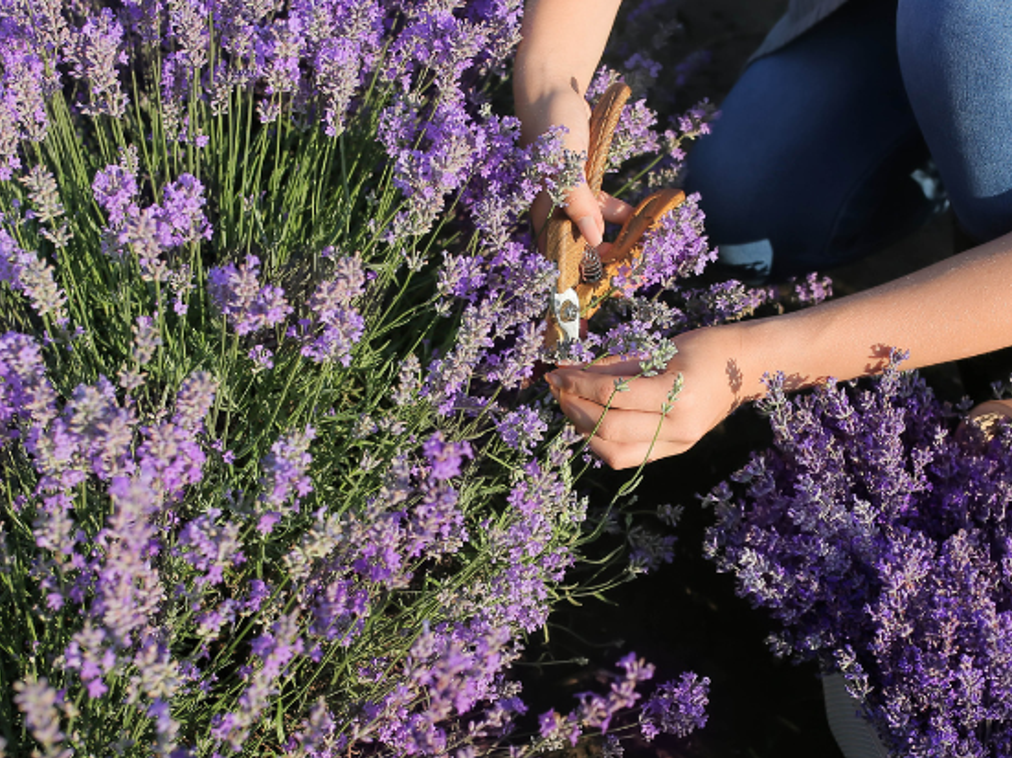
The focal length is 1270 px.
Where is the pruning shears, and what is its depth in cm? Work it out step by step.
Position in the image: (572, 246)
Opposite edges: (555, 347), (627, 87)
Span in the image = sqrt((627 - 555)^2 + (347 - 87)^2) = 270 px
Real span: about 17.9 cm
Depth = focal length * real span / span in the image = 1270 * 17.9 / 270 = 84.2 cm
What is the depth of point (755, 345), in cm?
86.2
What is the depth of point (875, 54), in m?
1.18
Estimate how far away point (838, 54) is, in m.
1.18
